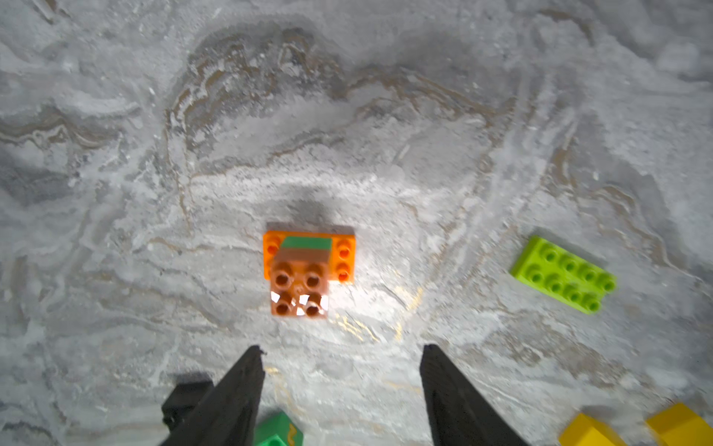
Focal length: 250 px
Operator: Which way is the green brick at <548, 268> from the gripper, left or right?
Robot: right
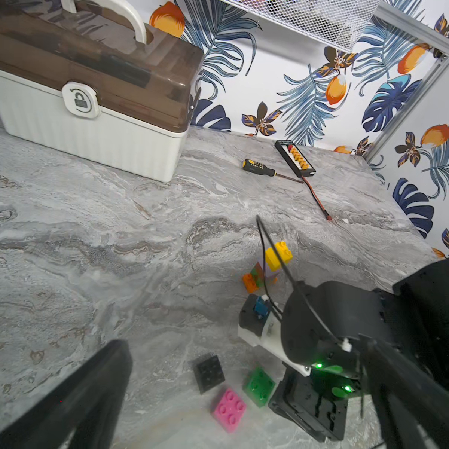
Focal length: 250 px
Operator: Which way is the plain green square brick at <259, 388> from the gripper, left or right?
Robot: right
